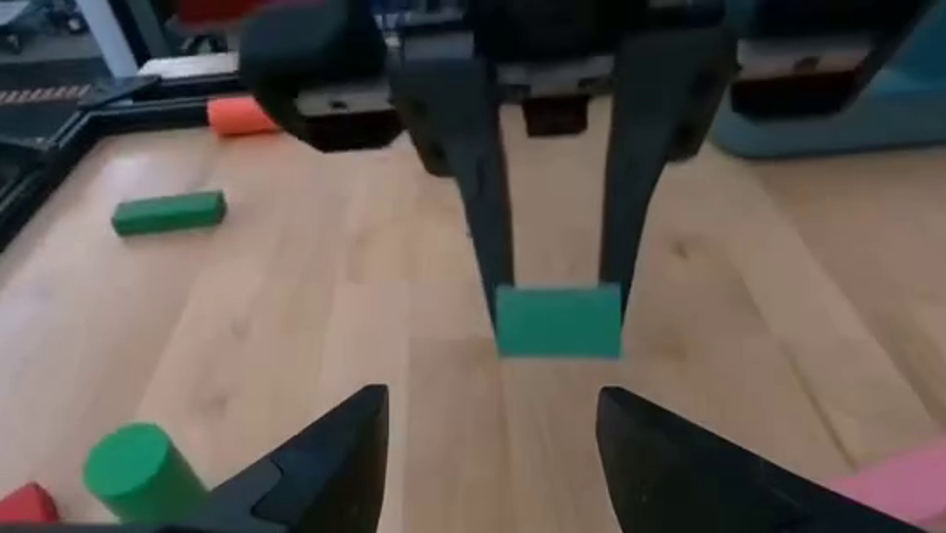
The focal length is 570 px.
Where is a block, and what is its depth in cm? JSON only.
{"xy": [151, 216], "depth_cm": 39.8}
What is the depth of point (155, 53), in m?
2.077
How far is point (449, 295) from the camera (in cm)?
33.1
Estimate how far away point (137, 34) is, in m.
2.032
